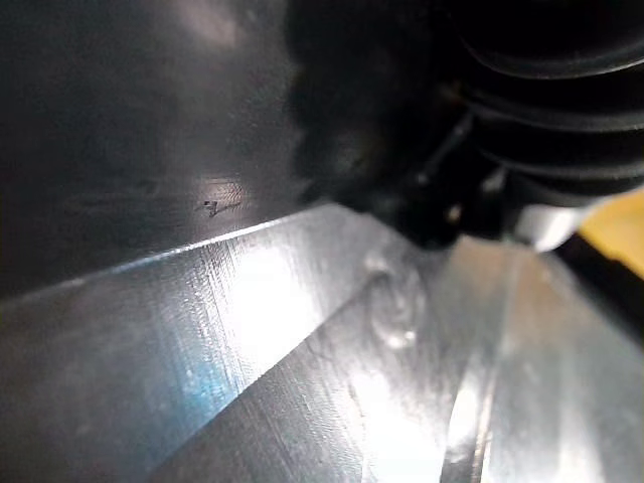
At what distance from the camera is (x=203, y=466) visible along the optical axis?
0.05 metres

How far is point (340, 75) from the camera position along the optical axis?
0.06 meters

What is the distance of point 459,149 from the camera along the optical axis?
10.4 cm

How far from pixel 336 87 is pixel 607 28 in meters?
0.05

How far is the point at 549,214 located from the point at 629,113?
0.04 metres

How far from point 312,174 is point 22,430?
2.78 inches

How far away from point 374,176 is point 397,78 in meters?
0.03

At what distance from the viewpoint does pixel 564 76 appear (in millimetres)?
56

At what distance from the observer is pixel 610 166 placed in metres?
0.07

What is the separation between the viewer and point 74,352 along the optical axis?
5.1 cm

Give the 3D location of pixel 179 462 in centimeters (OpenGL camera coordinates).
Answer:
(-2.5, -3.6, -5.1)

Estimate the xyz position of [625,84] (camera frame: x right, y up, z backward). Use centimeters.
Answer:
(5.8, 3.3, -5.9)

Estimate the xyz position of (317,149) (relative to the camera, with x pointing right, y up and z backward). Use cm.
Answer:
(-0.3, 2.4, -7.3)

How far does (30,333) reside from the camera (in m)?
0.05

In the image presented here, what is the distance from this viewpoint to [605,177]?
70 mm

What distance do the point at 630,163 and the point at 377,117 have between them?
0.182ft

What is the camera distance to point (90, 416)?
4.8 centimetres
